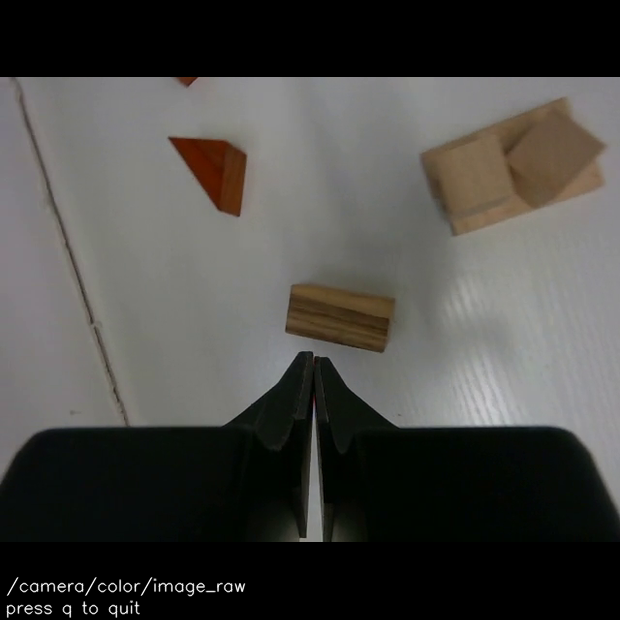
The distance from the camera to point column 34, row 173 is 29.7 cm.
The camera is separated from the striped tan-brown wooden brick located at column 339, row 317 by 21.7 cm.
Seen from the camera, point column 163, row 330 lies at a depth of 28.2 cm.
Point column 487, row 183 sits 17.8 cm from the camera.
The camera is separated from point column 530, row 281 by 21.5 cm.
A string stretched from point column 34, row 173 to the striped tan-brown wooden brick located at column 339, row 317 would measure 27.3 cm.
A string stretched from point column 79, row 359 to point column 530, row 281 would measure 32.8 cm.
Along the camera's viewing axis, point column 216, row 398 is 27.5 cm out.
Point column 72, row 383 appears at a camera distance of 30.6 cm.
